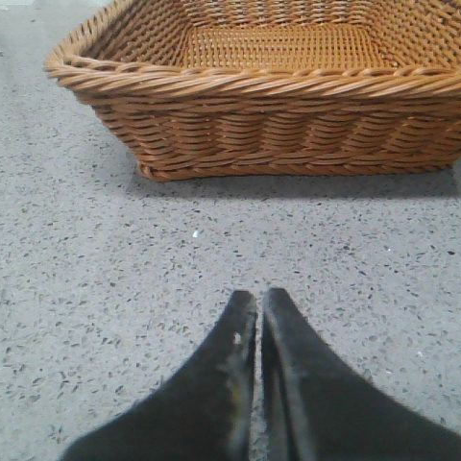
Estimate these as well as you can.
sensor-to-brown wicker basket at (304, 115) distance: 21.5 centimetres
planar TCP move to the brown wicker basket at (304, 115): right: 2.4 centimetres and up: 3.7 centimetres
